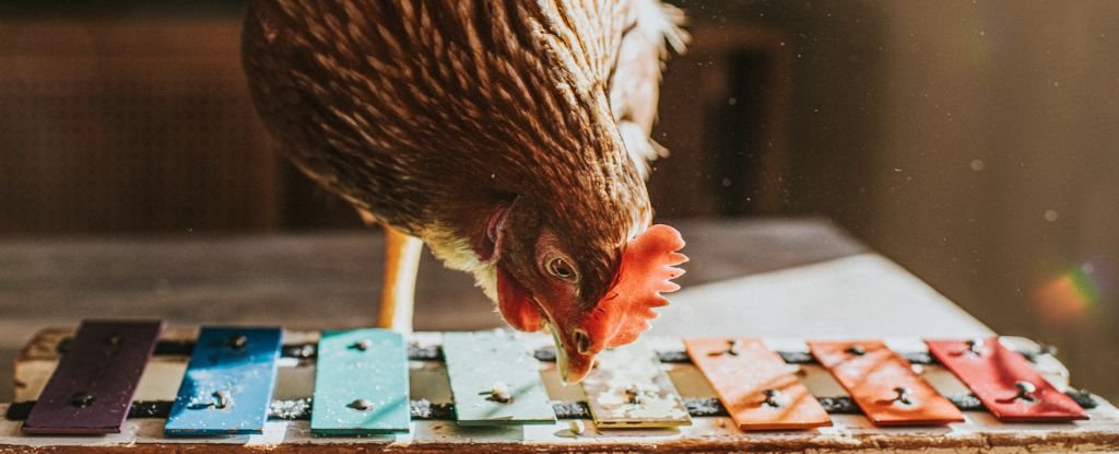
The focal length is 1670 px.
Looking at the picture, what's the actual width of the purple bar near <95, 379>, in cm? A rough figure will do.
Looks like 3 cm.

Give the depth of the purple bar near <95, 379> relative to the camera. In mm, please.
The depth is 553 mm.

